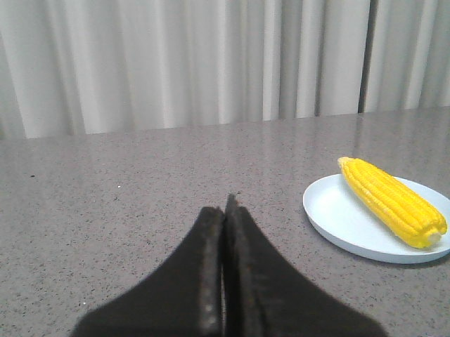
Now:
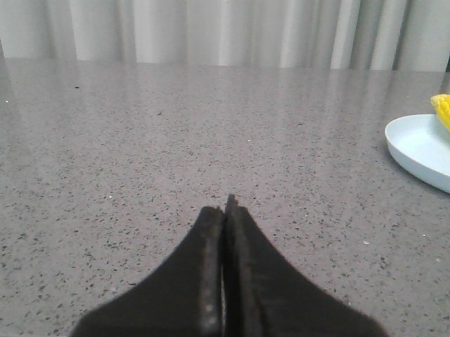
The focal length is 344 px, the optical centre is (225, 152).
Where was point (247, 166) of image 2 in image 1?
hidden
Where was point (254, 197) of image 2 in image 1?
hidden
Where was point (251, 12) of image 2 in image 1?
[188, 78]
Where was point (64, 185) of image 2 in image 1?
[41, 296]
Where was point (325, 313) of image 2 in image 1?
on the gripper
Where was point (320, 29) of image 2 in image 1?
[250, 87]
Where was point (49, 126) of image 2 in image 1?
[15, 228]
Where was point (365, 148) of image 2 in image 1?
[290, 212]
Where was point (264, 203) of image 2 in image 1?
hidden
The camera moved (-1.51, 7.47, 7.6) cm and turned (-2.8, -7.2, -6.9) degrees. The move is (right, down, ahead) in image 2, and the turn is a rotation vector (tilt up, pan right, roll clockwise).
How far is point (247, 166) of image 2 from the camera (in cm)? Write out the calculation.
Match in image 1: hidden, so can't triangulate
Depth by eye ≈ 32.4 cm
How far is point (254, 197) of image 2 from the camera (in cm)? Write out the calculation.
Match in image 1: hidden, so can't triangulate
Depth by eye ≈ 27.7 cm
